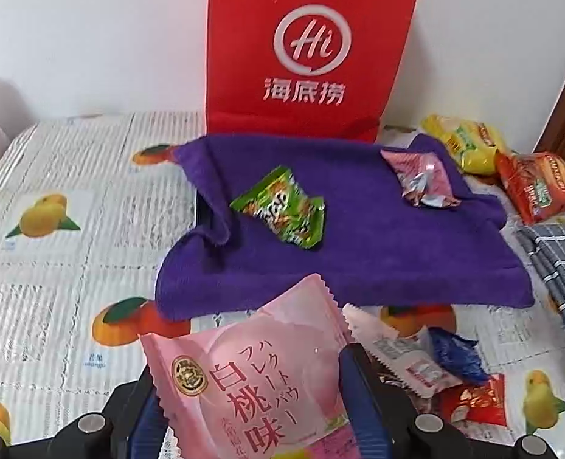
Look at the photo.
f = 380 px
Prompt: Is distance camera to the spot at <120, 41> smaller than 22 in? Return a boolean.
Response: true

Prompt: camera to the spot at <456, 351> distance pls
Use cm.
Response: 27.2 cm

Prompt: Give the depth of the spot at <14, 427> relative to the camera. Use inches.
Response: 7.7 in

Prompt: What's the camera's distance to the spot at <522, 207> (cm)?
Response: 46.0 cm

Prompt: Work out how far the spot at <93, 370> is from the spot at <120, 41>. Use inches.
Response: 16.7 in

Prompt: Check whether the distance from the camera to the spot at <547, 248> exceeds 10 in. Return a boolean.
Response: true

